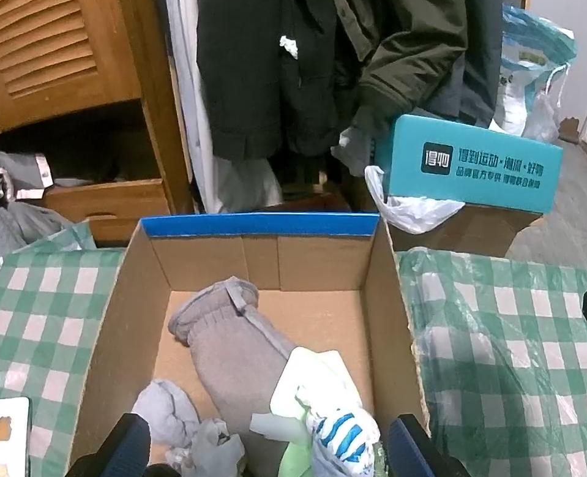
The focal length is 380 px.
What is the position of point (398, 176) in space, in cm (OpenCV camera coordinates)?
(16.8, -10.4, 58.9)

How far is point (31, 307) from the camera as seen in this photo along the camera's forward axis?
396mm

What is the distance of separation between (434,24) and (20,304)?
0.696 m

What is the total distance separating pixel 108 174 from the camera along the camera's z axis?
1.025 metres

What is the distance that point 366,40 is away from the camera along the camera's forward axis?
591mm

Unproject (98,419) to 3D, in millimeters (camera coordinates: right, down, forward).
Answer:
(-143, 126, 223)

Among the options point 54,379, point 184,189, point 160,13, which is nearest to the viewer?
point 54,379

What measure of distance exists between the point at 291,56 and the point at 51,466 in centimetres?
65.0

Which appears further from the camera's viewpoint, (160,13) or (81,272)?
(160,13)

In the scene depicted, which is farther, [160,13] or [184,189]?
[184,189]

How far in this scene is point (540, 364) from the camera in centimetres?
34.8

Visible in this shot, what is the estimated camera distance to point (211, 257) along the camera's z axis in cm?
37.1

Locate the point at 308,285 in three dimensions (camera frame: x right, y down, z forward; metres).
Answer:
(0.016, 0.049, 0.399)

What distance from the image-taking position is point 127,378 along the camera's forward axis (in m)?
0.281

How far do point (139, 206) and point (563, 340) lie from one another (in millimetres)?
875

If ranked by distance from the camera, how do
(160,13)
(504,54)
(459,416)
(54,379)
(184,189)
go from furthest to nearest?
(184,189), (160,13), (504,54), (54,379), (459,416)

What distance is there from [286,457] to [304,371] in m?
0.072

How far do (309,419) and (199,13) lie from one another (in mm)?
587

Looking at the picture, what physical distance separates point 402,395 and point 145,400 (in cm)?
20.6

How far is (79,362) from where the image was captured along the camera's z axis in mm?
351

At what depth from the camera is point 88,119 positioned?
985mm

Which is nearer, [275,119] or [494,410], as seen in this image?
[494,410]

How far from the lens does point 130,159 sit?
3.522 ft
